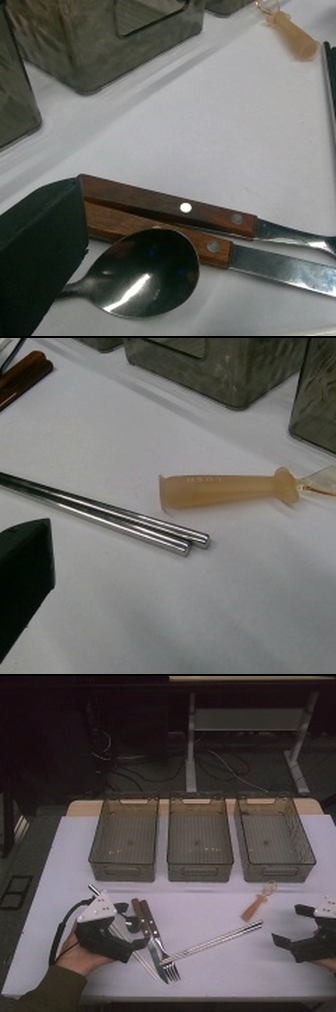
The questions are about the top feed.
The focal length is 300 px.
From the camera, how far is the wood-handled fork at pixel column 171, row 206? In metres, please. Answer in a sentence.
From the viewpoint of this photo, the wood-handled fork at pixel column 171, row 206 is 0.155 metres away.

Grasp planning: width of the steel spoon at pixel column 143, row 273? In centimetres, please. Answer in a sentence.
A gripper closing on the steel spoon at pixel column 143, row 273 needs an opening of about 4.5 centimetres.

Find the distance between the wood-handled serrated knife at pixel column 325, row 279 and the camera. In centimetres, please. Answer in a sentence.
The range from the camera to the wood-handled serrated knife at pixel column 325, row 279 is 14.4 centimetres.

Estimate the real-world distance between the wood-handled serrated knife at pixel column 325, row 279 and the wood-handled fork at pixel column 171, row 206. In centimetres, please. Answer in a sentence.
Taking depth into account, the wood-handled serrated knife at pixel column 325, row 279 and the wood-handled fork at pixel column 171, row 206 are 8.3 centimetres apart.

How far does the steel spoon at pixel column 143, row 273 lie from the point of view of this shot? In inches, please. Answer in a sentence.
Measured from the camera, the steel spoon at pixel column 143, row 273 is 5.1 inches away.

